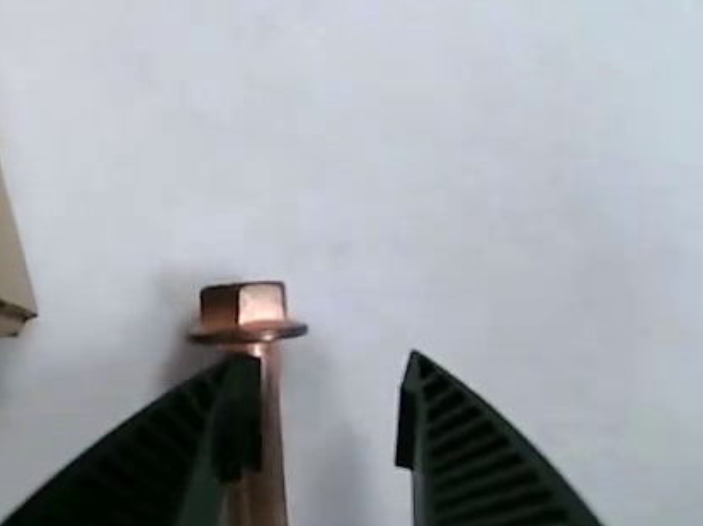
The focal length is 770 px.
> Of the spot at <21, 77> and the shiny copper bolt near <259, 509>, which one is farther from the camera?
the spot at <21, 77>
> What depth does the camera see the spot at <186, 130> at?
16.2 centimeters
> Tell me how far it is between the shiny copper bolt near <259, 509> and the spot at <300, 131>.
7.9 centimeters
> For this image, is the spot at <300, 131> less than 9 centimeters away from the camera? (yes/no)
no
